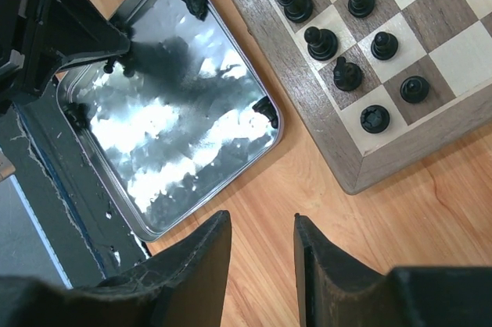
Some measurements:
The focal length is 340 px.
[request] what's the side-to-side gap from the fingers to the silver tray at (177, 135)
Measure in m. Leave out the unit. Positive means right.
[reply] -0.080
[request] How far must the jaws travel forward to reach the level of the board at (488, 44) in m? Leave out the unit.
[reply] 0.094
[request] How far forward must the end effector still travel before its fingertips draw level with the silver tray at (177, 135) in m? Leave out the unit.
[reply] 0.136
